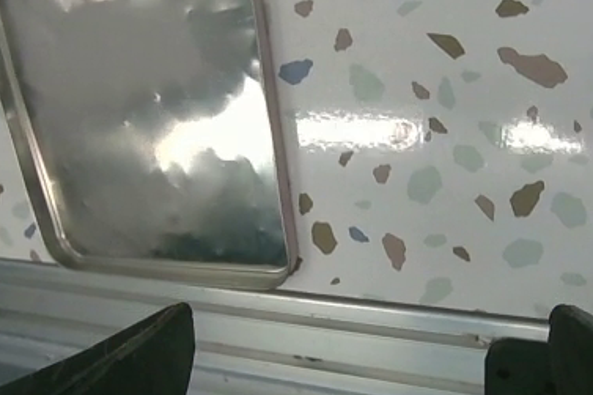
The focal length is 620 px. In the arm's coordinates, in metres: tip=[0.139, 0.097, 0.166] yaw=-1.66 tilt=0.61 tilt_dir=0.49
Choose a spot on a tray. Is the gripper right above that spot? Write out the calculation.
Tray: at (128, 51)
Where the gripper would land: (497, 166)
Gap right in the image ≈ -0.204 m
Gap up in the image ≈ 0.047 m
Image right, in the arm's axes = (cos(yaw), sin(yaw)) = (cos(-1.66), sin(-1.66)) = (-0.089, -0.996)
Image up, in the arm's axes = (-sin(yaw), cos(yaw)) = (0.996, -0.089)
Move = gap right × image right + gap up × image up = -0.204 × (-0.089, -0.996) + 0.047 × (0.996, -0.089) = (0.065, 0.199) m
Target = tip + move = (0.139, 0.097) + (0.065, 0.199) = (0.204, 0.296) m
Length of the move = √(0.065² + 0.199²) = 0.209 m
Lined up (within 0.02 m)? 0.209 ≥ 0.02, so no
